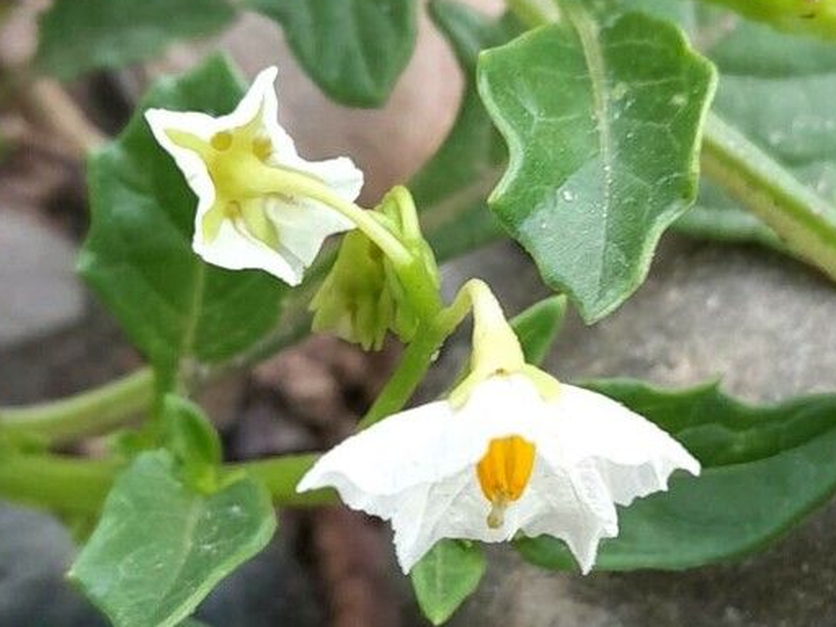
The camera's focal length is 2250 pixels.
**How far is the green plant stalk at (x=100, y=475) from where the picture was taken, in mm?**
128mm

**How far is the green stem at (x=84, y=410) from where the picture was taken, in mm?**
141mm

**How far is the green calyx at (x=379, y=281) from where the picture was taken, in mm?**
106mm

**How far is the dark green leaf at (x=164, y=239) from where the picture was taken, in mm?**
125mm

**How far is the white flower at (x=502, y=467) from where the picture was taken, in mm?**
98mm

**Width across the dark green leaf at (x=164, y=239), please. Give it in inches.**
0.4in

